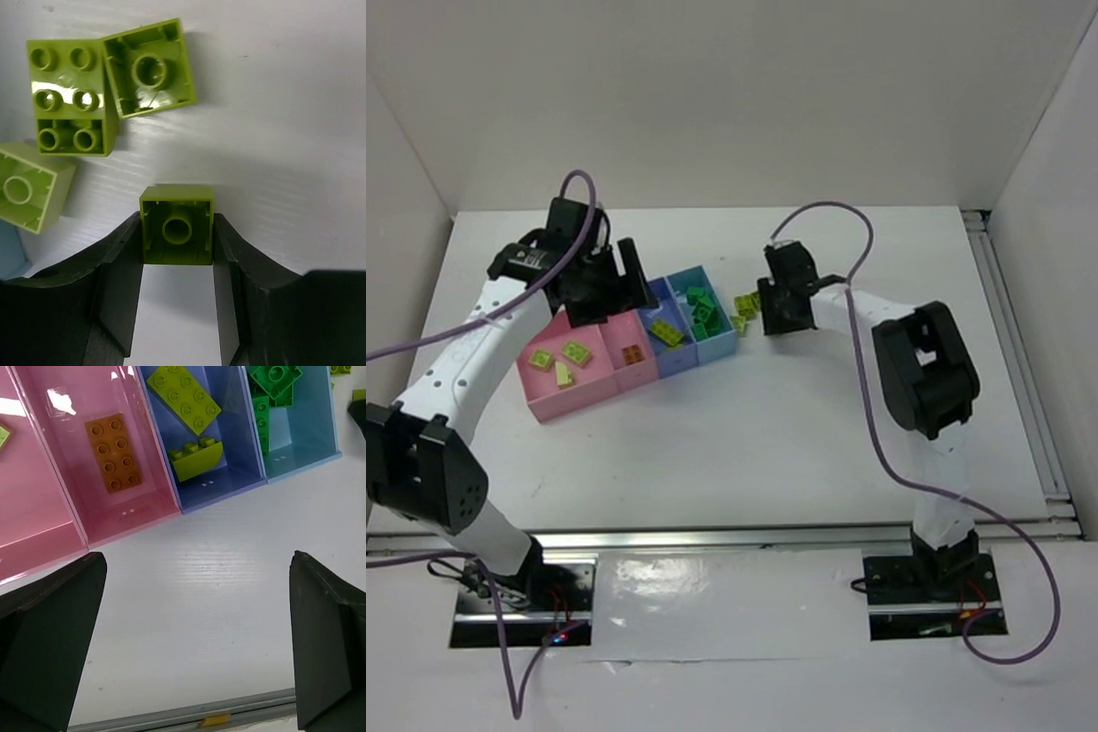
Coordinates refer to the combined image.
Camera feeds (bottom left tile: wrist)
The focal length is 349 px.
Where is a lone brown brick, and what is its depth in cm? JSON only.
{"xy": [110, 453], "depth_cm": 29.8}
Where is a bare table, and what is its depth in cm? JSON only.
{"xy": [216, 574], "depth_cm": 38.1}
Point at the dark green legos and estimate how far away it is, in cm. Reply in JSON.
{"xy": [277, 370], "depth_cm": 28.8}
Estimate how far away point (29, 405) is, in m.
0.218
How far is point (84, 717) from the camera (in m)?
0.384
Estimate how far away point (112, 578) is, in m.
0.346
